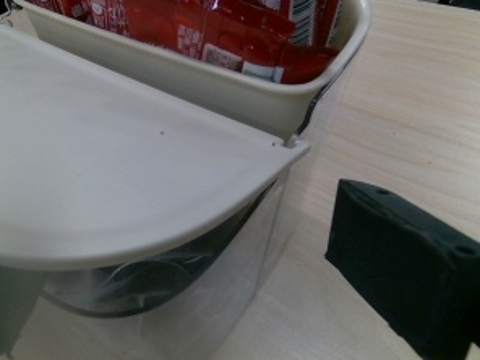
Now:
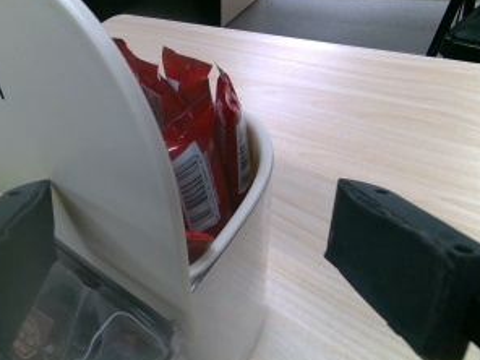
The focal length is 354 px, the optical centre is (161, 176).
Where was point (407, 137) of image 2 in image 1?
[427, 74]
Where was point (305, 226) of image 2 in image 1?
[332, 145]
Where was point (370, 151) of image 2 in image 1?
[392, 85]
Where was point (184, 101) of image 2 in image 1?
out of view
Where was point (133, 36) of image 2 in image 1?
out of view
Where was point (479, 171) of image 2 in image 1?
out of view
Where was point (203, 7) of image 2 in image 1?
out of view
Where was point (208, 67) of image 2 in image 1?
out of view
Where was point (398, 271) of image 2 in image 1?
on the gripper
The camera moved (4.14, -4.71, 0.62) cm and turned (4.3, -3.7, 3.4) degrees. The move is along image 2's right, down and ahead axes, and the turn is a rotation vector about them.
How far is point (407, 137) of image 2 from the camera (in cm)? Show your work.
In image 1: (427, 74)
Lens distortion: small
Corrected for the turn = (427, 74) rotated by (-4.3, 3.7, -3.4) degrees = (452, 81)
Shift in y = 81 − 137 = -56 px
Pixels from centre = 81 − 176 = -95 px
Depth = (focal length × move down − pixels from centre × move ahead) ÷ shift = (354 × (-4.71) − (-95) × 0.62) ÷ (-56) = (-1667.34 − (-58.9)) ÷ (-56) = -1608.44 ÷ (-56) = 28.7 cm
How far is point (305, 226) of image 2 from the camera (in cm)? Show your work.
In image 1: (332, 145)
Lens distortion: small
Corrected for the turn = (332, 145) rotated by (-4.3, 3.7, -3.4) degrees = (359, 160)
Shift in y = 160 − 226 = -66 px
Pixels from centre = 160 − 176 = -16 px
Depth = (focal length × move down − pixels from centre × move ahead) ÷ shift = (354 × (-4.71) − (-16) × 0.62) ÷ (-66) = (-1667.34 − (-9.92)) ÷ (-66) = -1657.42 ÷ (-66) = 25.1 cm
